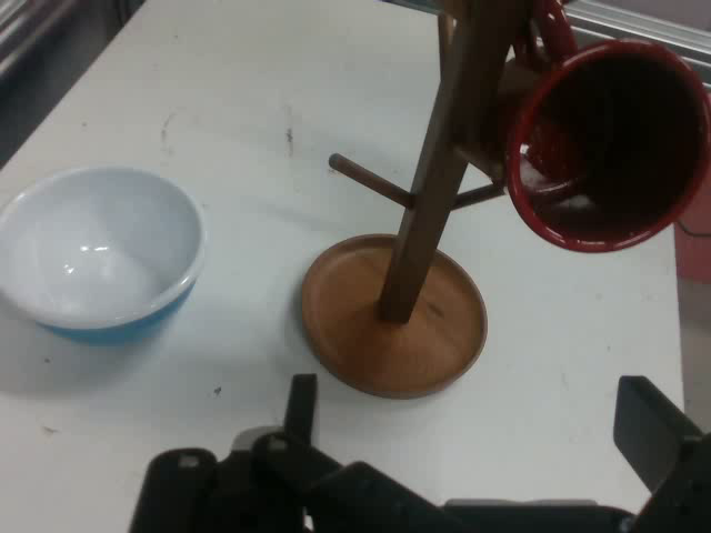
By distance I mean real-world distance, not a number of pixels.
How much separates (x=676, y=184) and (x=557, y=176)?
0.075 metres

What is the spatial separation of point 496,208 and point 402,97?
0.564 feet

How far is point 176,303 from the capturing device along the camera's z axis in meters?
0.465

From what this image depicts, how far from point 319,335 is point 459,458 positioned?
135mm

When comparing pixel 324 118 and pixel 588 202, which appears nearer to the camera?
pixel 588 202

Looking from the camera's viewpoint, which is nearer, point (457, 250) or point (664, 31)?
point (457, 250)

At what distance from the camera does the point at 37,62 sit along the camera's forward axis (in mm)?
728

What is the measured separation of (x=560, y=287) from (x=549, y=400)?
0.114 m

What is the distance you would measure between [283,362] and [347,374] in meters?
0.050

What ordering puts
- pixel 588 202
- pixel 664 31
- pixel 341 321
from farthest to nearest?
pixel 664 31, pixel 341 321, pixel 588 202

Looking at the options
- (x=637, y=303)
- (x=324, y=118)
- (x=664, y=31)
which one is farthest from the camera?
(x=664, y=31)

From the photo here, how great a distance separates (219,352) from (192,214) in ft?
0.345

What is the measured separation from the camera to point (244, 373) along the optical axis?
49.6 cm

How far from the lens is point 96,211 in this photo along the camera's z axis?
1.689 feet

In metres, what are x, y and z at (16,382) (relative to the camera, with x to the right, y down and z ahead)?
(-0.235, 0.081, 0.470)

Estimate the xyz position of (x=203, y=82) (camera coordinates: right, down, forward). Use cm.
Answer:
(-15.6, -18.8, 69.2)

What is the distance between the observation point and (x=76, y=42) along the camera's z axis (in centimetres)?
79.7

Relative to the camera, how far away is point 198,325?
516 mm

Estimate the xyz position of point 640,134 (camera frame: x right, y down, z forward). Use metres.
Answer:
(0.154, -0.071, 0.368)

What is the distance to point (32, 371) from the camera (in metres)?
0.476

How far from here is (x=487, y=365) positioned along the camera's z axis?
1.728 ft

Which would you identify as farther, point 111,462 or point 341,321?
point 341,321

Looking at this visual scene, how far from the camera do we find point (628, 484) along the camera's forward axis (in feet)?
1.579
